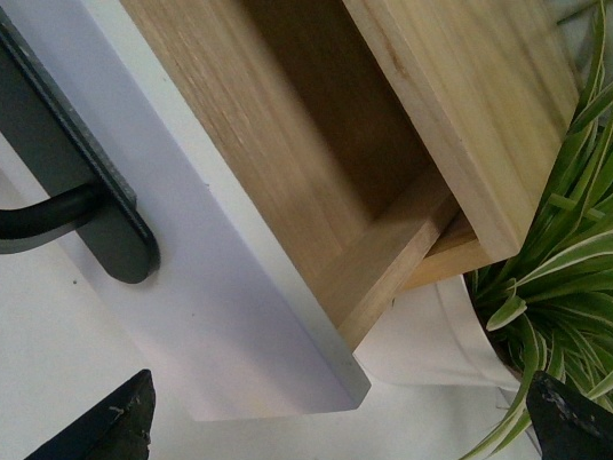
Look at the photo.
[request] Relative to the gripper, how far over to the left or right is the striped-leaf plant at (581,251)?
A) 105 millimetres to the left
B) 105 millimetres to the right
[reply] B)
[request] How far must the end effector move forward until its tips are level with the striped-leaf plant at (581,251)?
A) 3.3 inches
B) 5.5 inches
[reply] A)
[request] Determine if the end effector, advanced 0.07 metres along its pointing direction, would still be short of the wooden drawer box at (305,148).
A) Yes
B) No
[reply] A)
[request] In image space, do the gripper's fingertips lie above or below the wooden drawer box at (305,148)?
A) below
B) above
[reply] A)
